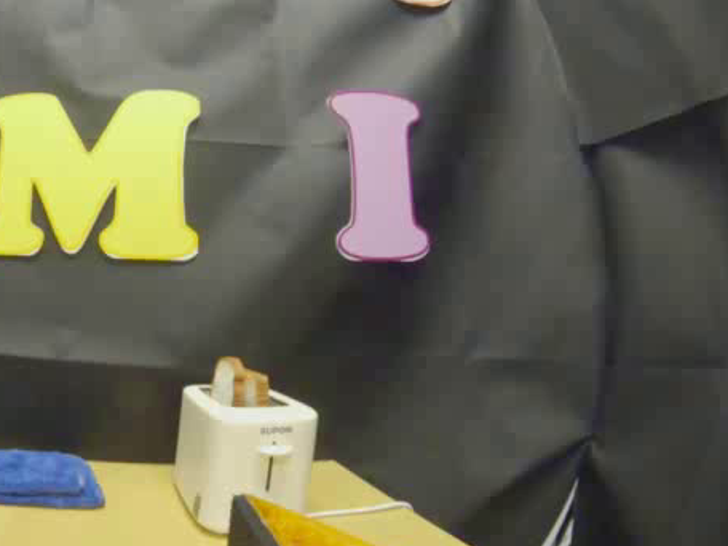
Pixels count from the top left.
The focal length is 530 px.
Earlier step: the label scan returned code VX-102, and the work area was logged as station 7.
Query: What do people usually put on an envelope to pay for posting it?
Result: A postage stamp
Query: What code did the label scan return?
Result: VX-102
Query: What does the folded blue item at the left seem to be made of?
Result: It seems to be made of soft, fuzzy fabric, like towelling.
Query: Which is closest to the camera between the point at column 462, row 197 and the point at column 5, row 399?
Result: the point at column 5, row 399
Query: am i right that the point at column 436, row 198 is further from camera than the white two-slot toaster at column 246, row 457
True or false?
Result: true
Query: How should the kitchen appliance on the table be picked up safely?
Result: Make sure it is unplugged and cool, then hold it firmly by both sides and keep it upright.
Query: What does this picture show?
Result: A white toaster with bread in it stands on a light yellowish table beside a blue cloth, in front of a black backdrop with a yellow letter M and a purple letter I.
